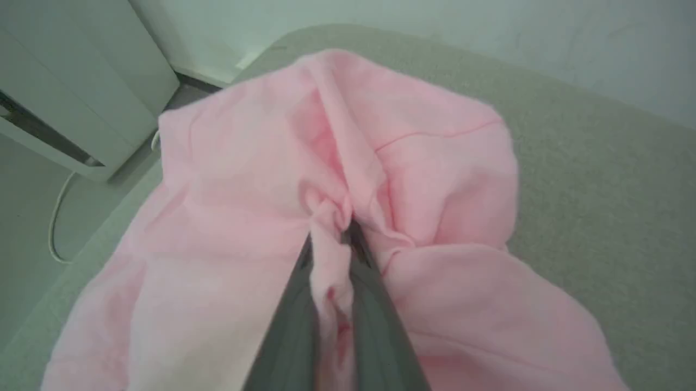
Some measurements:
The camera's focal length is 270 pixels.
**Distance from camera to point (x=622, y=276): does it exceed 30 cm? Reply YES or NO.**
NO

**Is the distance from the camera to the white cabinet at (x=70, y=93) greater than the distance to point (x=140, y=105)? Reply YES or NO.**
NO

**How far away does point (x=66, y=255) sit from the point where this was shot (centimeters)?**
64 cm

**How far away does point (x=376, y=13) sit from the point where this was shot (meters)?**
0.35 m

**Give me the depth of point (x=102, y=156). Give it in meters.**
0.56 m

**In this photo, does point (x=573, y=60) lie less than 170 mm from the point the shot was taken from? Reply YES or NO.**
NO

